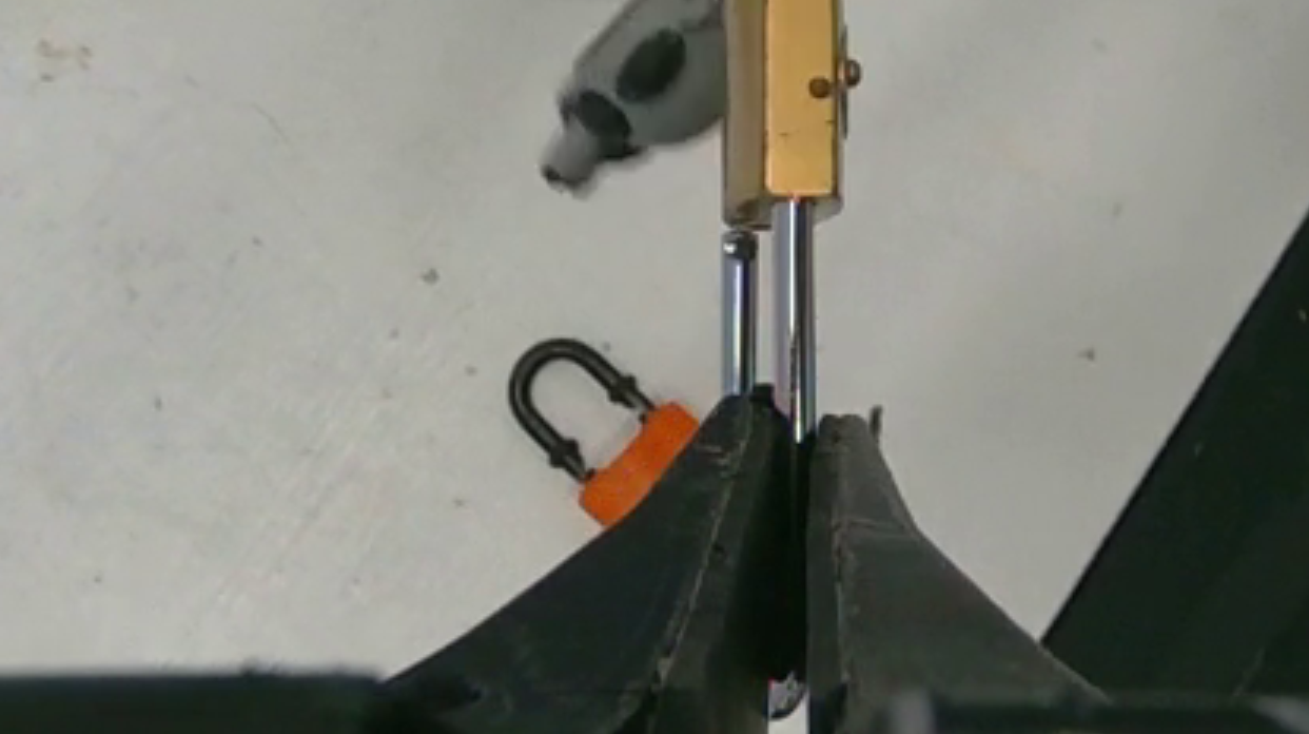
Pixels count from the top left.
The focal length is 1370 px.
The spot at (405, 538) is 0.0 inches above the table.
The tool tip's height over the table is 11.0 inches.
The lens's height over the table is 16.9 inches.
